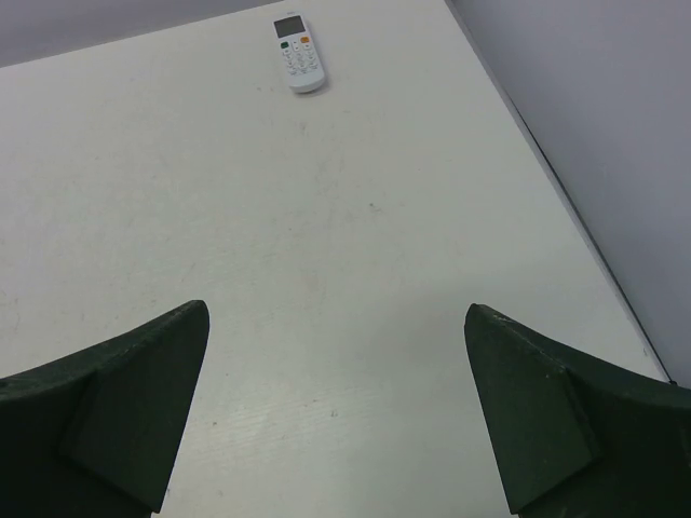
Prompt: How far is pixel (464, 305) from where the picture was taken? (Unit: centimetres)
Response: approximately 38.8 cm

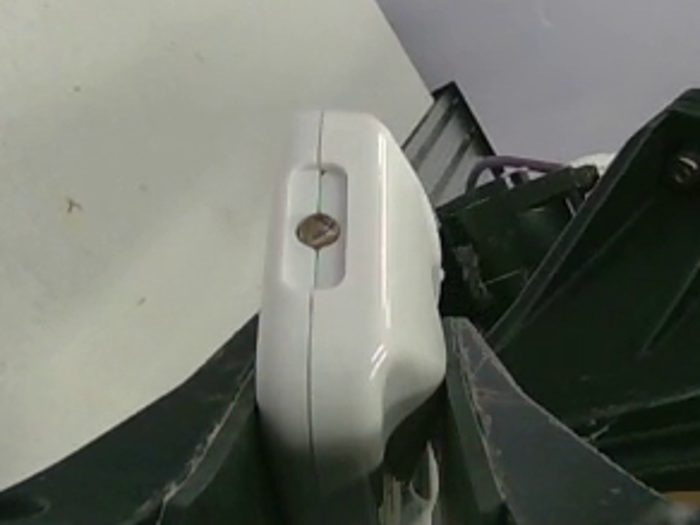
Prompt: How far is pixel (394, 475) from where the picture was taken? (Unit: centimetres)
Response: approximately 11.3 cm

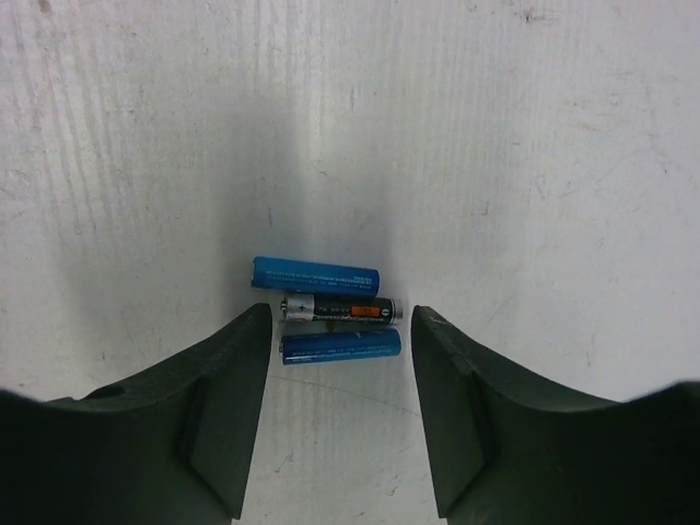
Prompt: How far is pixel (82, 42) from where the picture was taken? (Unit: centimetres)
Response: approximately 11.5 cm

